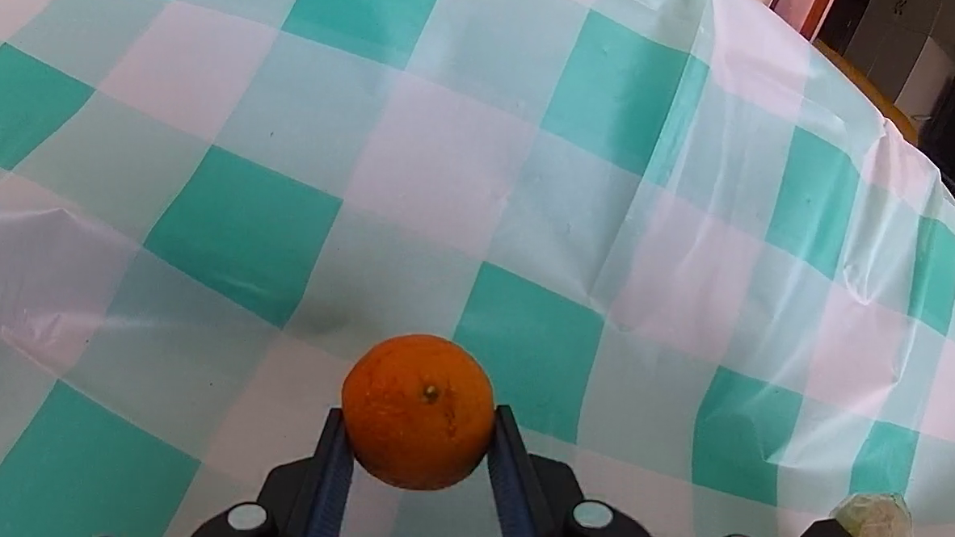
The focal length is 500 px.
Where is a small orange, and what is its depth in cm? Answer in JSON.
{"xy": [418, 398], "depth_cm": 10.4}
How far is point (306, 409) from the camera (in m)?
0.152
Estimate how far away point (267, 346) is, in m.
0.160
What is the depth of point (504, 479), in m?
0.098
